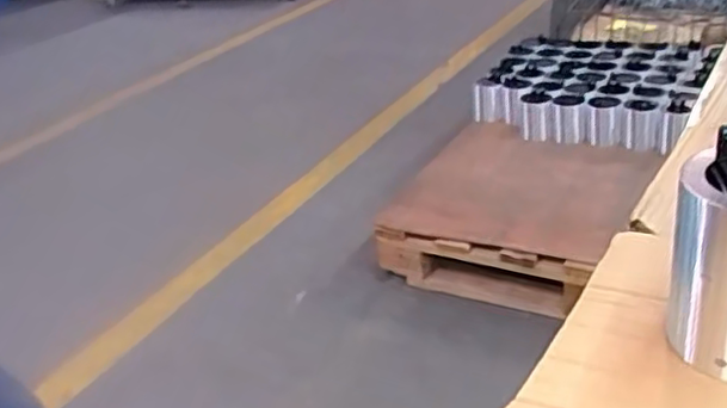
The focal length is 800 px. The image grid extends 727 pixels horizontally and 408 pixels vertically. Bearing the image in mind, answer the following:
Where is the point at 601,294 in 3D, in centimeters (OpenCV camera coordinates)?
(16.2, 6.2, 53.8)

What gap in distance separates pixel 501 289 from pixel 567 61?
0.958 m

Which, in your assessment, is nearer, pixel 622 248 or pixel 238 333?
pixel 622 248

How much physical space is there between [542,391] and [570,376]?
0.081 ft

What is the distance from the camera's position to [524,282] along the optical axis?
5.806 feet

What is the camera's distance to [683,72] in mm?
2186

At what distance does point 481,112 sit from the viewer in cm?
243.1

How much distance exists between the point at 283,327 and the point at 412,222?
387mm

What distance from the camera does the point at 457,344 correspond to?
1.707 metres

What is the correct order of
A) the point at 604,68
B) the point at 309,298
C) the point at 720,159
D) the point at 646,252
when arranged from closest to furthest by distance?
the point at 720,159
the point at 646,252
the point at 309,298
the point at 604,68

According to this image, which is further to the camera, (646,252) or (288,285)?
(288,285)

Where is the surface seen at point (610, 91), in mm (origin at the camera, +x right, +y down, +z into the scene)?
(693, -316, 2195)

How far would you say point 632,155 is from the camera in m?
2.068

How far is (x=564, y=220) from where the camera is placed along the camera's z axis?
1.754 meters

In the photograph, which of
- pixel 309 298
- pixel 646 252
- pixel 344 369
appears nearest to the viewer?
pixel 646 252

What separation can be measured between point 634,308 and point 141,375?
1.423 m

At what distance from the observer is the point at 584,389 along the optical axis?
45.2 centimetres

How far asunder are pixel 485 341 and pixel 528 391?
1262 millimetres

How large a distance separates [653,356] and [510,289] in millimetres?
1327

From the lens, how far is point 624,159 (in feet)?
6.774

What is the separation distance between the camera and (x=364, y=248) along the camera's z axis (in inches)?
82.72

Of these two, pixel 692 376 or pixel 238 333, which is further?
pixel 238 333

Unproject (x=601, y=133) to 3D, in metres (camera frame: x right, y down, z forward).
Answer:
(0.647, -0.193, 2.135)
